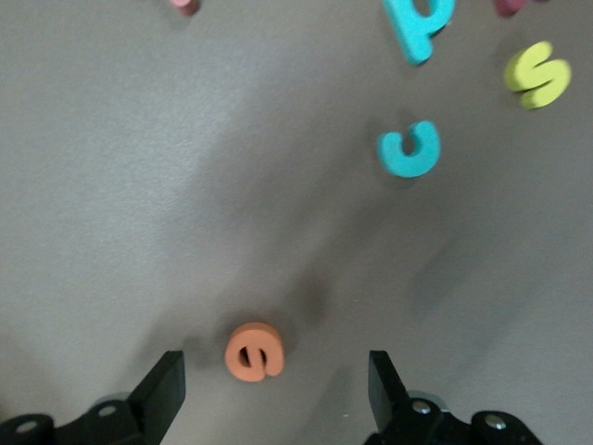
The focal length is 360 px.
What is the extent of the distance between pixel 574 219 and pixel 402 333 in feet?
0.321

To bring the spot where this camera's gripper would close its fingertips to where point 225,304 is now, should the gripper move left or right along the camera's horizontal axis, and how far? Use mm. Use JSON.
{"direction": "left", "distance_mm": 22}

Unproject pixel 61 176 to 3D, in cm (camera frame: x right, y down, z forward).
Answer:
(-9.7, -2.0, 14.5)

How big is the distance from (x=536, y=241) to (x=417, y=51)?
0.104 m

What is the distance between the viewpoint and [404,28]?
0.141 meters

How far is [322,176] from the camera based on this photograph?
0.507 feet

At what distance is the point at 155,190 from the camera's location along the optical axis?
0.489ft

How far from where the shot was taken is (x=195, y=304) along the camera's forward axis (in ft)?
0.520

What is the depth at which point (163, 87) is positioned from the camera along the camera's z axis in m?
0.143

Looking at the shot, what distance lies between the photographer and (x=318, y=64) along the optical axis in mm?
147

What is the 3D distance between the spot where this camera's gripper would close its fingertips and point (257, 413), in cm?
2.9

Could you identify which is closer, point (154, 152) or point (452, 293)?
point (154, 152)

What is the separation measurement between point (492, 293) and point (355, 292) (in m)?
0.067

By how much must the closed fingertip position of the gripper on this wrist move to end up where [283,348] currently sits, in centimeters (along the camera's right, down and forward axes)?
(0.3, -0.6, 0.1)

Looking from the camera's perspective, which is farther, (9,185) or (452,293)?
(452,293)

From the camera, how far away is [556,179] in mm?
165

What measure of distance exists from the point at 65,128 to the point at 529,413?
256 millimetres

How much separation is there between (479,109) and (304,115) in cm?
7.7

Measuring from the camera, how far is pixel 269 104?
5.81 inches

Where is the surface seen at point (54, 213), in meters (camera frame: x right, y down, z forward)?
(-0.101, -0.005, 0.147)

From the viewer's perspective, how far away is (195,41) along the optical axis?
0.141 m

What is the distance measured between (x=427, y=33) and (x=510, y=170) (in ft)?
0.232

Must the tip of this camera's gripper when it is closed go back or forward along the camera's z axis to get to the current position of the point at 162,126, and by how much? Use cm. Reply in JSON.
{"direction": "back", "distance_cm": 1.9}

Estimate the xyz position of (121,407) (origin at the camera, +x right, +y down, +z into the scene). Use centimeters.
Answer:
(-5.4, 5.5, 10.9)
